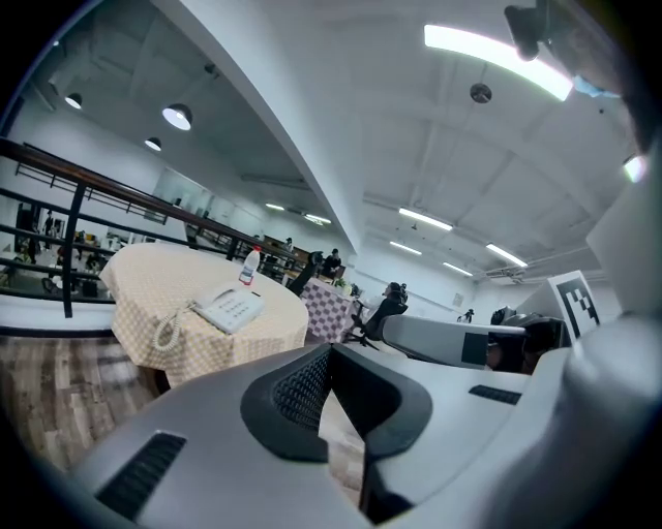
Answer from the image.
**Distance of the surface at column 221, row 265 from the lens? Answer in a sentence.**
Seen from the camera, the surface at column 221, row 265 lies at a depth of 90 cm.

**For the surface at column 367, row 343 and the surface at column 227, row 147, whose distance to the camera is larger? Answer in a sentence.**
Measured from the camera, the farther of the surface at column 367, row 343 and the surface at column 227, row 147 is the surface at column 227, row 147.

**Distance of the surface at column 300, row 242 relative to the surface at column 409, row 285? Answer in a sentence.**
The real-world distance between the surface at column 409, row 285 and the surface at column 300, row 242 is approximately 488 cm.

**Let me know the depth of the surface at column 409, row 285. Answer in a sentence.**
Along the camera's viewing axis, the surface at column 409, row 285 is 584 cm out.

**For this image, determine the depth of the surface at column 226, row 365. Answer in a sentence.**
The surface at column 226, row 365 has a depth from the camera of 32 cm.

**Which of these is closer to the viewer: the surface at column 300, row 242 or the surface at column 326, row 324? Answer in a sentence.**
Between the surface at column 300, row 242 and the surface at column 326, row 324, the lens is nearest to the surface at column 326, row 324.

